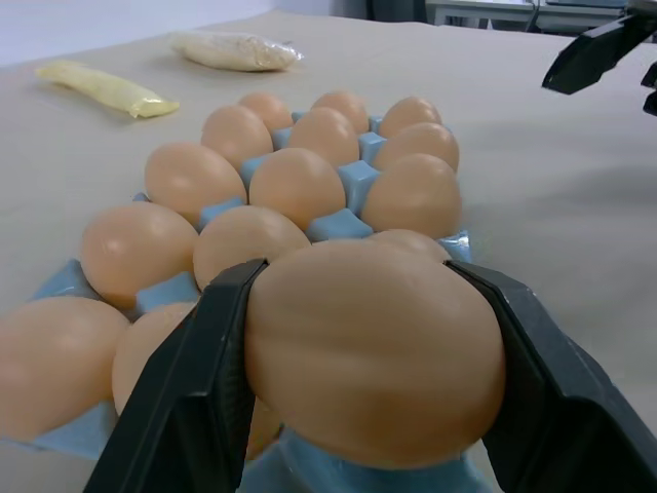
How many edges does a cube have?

Twelve edges

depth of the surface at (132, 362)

9.9cm

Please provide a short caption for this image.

Robotic gripper holding a brown egg

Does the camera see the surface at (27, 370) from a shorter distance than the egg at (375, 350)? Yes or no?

No

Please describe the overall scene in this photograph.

A black two-jawed gripper holds a brown egg in the foreground, with rows of brown eggs resting in a blue tray behind it. The tray sits on a pale surface, where two elongated, wrapped items, one yellowish and one whitish, lie toward the back left. Part of another black mechanical device is visible at the upper right.

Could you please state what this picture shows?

The picture shows a black gripper holding a brown egg above a blue tray filled with similar eggs on a pale surface.

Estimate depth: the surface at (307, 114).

23.5cm

